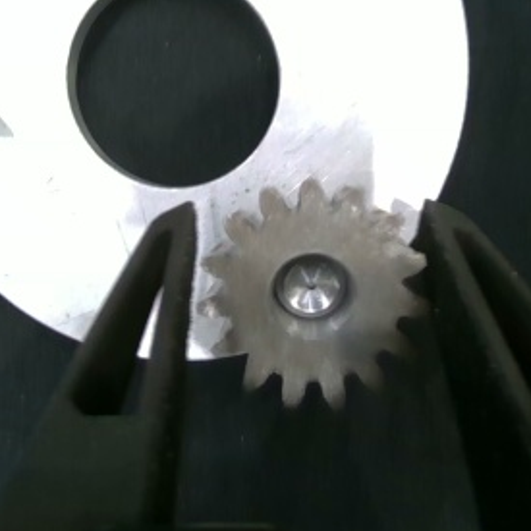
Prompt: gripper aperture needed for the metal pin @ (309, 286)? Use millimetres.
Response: 13 mm or so.

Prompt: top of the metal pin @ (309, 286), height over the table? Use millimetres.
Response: It reaches 48 mm.

